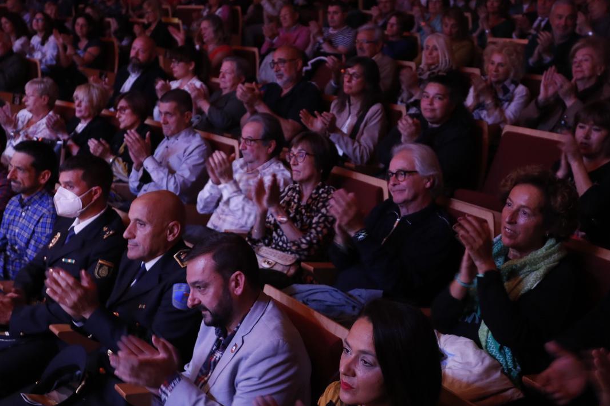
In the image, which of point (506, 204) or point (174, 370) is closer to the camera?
point (174, 370)

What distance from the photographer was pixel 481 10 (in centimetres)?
490

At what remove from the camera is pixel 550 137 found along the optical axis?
2.79 m

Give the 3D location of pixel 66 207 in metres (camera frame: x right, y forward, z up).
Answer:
(-0.84, 2.53, -0.02)

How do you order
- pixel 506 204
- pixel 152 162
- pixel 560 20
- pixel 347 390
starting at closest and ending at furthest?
pixel 347 390
pixel 506 204
pixel 152 162
pixel 560 20

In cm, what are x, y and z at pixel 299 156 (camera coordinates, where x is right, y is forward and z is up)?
(-2, 259, 17)

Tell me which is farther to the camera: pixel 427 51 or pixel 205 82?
pixel 205 82

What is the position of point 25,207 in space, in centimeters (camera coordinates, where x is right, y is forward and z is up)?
(-104, 270, -2)

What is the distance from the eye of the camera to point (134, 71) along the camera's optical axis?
4.68 m

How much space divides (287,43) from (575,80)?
2625mm

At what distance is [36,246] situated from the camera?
2630 mm

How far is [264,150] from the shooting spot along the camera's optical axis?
2.85m

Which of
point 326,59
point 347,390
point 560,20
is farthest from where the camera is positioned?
point 326,59

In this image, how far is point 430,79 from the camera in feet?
11.3

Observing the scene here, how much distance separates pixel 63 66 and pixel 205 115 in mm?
1822

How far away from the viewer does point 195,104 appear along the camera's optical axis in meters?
4.14

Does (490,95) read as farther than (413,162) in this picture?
Yes

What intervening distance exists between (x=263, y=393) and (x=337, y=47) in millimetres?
3650

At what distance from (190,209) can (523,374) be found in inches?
69.7

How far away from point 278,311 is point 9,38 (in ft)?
16.0

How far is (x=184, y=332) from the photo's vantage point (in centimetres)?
200

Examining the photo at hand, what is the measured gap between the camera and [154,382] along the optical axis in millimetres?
1636

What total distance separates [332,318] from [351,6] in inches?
205
